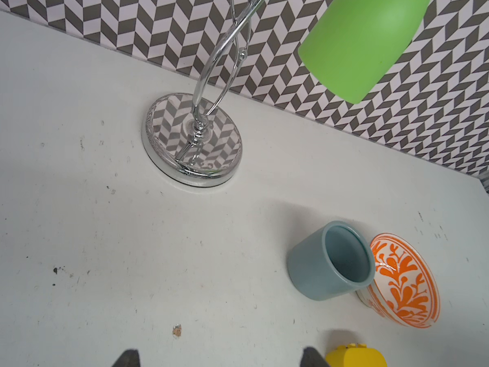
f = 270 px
The distance between the camera and the blue-grey cup @ <330, 264> comes out to two hundred ninety-nine millimetres.
The true length of the blue-grey cup @ <330, 264>, not its pixel size, is ninety-eight millimetres.
The vector from the orange-patterned bowl @ <401, 294> to the blue-grey cup @ <330, 264> has a length of one hundred seventy-five millimetres.
